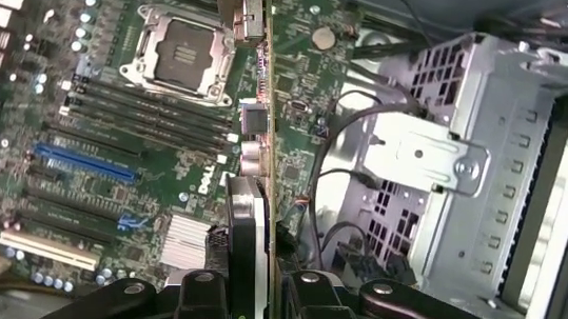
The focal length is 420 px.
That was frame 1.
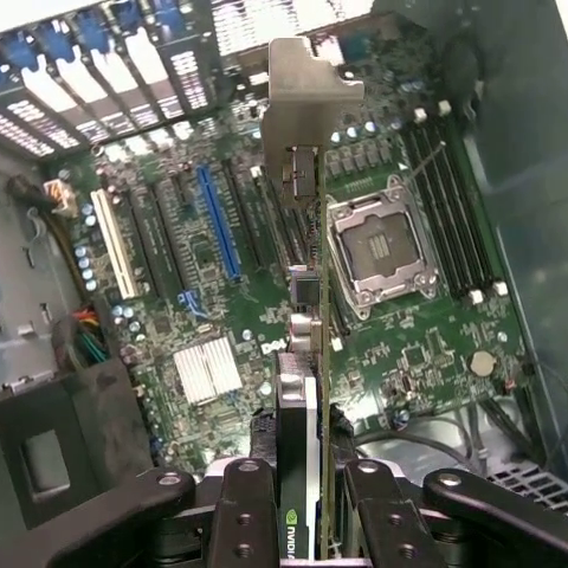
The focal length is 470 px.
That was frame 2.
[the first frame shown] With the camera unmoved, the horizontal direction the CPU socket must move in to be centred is right.
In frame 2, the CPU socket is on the right.
